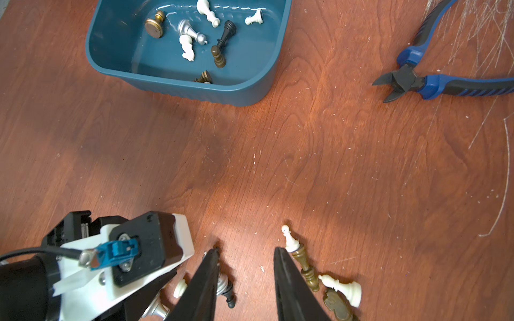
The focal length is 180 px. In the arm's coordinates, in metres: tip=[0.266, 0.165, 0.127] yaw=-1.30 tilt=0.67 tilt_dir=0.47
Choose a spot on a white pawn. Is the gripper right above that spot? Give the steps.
White pawn: pixel (352, 290)
Going straight down, the gripper lands at: (266, 225)
Error right in the picture ~ 0.084 m
Error up in the picture ~ -0.052 m
Picture right, in the arm's axes = (cos(yaw), sin(yaw)) = (cos(-1.30), sin(-1.30)) = (0.267, -0.964)
Picture up, in the arm's axes = (-sin(yaw), cos(yaw)) = (0.964, 0.267)
Move = error right * picture right + error up * picture up = 0.084 * (0.267, -0.964) + (-0.052) * (0.964, 0.267) = (-0.028, -0.095) m
Goal = tip + move = (0.266, 0.165) + (-0.028, -0.095) = (0.238, 0.070) m
Length of the move = sqrt((-0.028)**2 + (-0.095)**2) = 0.099 m
Lined up (within 0.02 m)? 0.099 >= 0.02, so no
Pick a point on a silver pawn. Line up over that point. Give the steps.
Silver pawn: pixel (184, 28)
Going straight down, the gripper lands at: (266, 225)
Error right in the picture ~ -0.111 m
Error up in the picture ~ 0.250 m
Picture right, in the arm's axes = (cos(yaw), sin(yaw)) = (cos(-1.30), sin(-1.30)) = (0.267, -0.964)
Picture up, in the arm's axes = (-sin(yaw), cos(yaw)) = (0.964, 0.267)
Move = error right * picture right + error up * picture up = -0.111 * (0.267, -0.964) + 0.250 * (0.964, 0.267) = (0.211, 0.174) m
Goal = tip + move = (0.266, 0.165) + (0.211, 0.174) = (0.477, 0.339) m
Length of the move = sqrt(0.211**2 + 0.174**2) = 0.273 m
Lined up before moving (within 0.02 m)? 0.273 >= 0.02, so no
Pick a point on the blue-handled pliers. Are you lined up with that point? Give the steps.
Blue-handled pliers: pixel (434, 85)
Going straight down, the gripper lands at: (266, 225)
Error right in the picture ~ 0.172 m
Error up in the picture ~ 0.134 m
Picture right, in the arm's axes = (cos(yaw), sin(yaw)) = (cos(-1.30), sin(-1.30)) = (0.267, -0.964)
Picture up, in the arm's axes = (-sin(yaw), cos(yaw)) = (0.964, 0.267)
Move = error right * picture right + error up * picture up = 0.172 * (0.267, -0.964) + 0.134 * (0.964, 0.267) = (0.175, -0.130) m
Goal = tip + move = (0.266, 0.165) + (0.175, -0.130) = (0.441, 0.035) m
Length of the move = sqrt(0.175**2 + (-0.130)**2) = 0.218 m
Lined up (within 0.02 m)? 0.218 >= 0.02, so no
